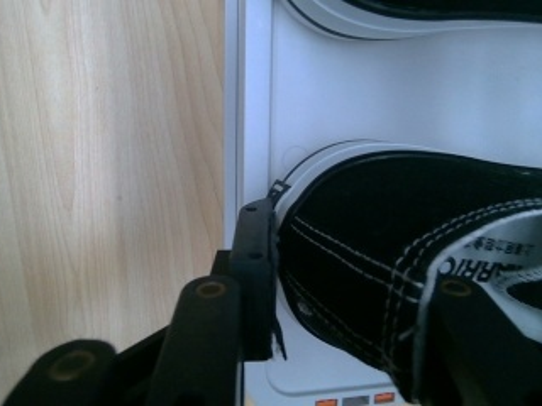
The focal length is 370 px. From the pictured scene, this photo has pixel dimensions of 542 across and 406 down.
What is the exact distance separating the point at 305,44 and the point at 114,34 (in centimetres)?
20.0

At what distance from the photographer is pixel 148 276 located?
30.6 centimetres

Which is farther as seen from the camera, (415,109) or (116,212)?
(116,212)

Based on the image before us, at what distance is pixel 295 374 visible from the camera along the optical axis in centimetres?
14.8

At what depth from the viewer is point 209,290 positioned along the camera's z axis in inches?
2.90

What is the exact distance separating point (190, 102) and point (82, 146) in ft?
0.288

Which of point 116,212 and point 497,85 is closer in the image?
point 497,85

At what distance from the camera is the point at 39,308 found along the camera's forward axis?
0.295m

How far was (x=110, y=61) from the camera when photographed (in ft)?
0.891

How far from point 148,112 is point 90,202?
0.272ft

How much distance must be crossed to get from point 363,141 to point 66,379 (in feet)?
0.361

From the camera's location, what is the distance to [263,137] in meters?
0.131

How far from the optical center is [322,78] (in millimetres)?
132

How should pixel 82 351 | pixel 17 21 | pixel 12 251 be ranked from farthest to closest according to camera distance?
1. pixel 12 251
2. pixel 17 21
3. pixel 82 351

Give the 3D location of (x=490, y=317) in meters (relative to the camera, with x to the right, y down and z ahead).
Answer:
(0.039, 0.020, 0.064)

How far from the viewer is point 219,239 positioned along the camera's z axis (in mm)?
311

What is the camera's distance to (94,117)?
0.277 meters

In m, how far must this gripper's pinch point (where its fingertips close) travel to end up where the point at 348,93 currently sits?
0.057

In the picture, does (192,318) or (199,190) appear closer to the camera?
(192,318)

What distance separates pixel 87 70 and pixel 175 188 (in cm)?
10.7

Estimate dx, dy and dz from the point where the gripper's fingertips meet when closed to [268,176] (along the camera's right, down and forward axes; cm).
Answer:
(-1.2, -1.7, 0.8)

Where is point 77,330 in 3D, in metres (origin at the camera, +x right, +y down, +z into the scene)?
(-0.159, 0.105, 0.303)

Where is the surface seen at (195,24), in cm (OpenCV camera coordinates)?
(-5.6, -13.4, 27.7)

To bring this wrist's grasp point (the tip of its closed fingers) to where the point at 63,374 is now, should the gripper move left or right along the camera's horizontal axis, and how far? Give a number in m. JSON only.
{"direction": "left", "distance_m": 0.043}

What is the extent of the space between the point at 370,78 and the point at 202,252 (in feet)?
0.712

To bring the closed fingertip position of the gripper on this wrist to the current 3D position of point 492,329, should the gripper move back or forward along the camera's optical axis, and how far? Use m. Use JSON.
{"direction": "back", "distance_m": 0.051}

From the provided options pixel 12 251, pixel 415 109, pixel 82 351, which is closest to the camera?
pixel 82 351
